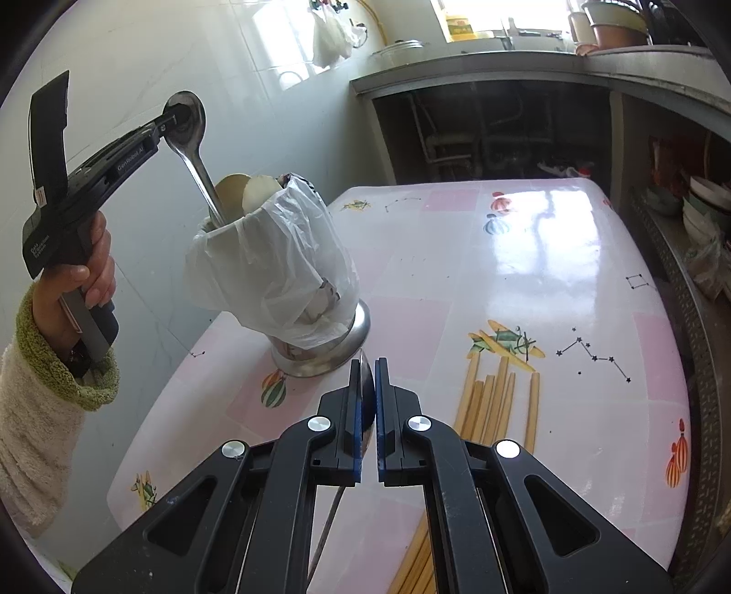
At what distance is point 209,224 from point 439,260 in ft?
0.851

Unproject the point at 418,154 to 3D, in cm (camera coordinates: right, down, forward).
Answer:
(25.0, -81.7, 140.4)

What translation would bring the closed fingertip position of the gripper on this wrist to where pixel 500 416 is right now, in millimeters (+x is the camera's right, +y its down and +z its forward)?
(92, 49, 51)

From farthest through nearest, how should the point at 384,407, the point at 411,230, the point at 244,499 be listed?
the point at 411,230 → the point at 384,407 → the point at 244,499

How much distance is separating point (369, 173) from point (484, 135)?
615mm

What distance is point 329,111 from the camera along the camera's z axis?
854 mm

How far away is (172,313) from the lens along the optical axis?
522 mm

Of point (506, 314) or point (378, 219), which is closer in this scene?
point (506, 314)

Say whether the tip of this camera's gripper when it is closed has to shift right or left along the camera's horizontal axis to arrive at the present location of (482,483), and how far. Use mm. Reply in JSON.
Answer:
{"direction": "right", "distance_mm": 28}

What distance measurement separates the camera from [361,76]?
0.954 m

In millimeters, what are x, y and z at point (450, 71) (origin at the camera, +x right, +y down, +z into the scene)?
(280, -839, 740)

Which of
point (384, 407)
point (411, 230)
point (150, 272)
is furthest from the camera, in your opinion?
point (150, 272)

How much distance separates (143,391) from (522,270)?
75.1cm

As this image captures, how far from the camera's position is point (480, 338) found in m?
0.238

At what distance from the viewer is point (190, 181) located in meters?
0.509

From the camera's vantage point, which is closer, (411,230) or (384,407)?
(384,407)

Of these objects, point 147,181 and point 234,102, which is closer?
point 147,181

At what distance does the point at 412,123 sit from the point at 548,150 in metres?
0.736

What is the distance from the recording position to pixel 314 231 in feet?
0.678

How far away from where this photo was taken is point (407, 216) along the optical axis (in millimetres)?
448

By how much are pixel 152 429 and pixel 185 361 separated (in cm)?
11.9

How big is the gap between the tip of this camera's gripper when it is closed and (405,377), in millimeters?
112

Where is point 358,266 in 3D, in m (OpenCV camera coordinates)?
(-0.020, -0.048, 0.379)

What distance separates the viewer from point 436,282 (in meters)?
0.311

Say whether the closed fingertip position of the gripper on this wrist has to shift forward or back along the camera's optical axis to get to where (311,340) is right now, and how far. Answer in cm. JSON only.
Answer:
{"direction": "forward", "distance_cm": 9.9}

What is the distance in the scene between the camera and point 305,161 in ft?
2.668

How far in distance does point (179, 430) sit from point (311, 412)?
0.608 feet
